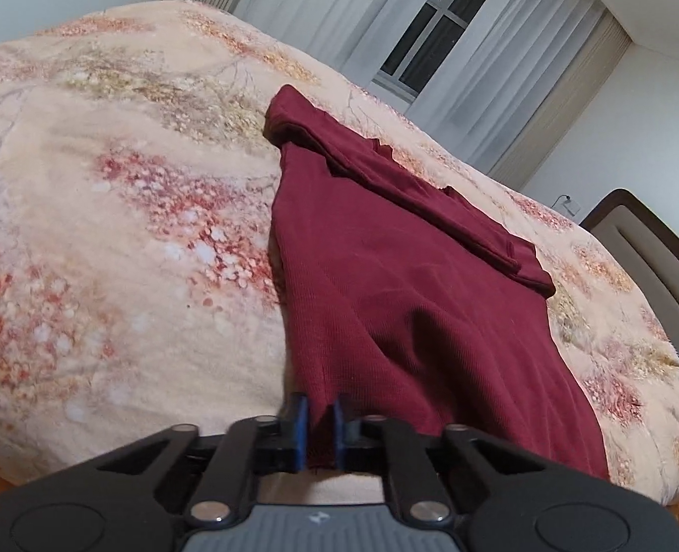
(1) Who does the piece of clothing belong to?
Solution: Can't tell from the photo.
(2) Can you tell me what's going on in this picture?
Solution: A dark gripper points toward a maroon garment laid out on a bed with a floral cover, with curtains and a window behind it.
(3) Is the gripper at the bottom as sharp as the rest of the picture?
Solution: No, the gripper looks blurrier than the fabric behind it.
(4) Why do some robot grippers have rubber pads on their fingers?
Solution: Rubber adds friction and a little give, so objects are less likely to slip or get damaged.
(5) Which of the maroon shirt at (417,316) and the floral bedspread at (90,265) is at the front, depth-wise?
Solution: The floral bedspread
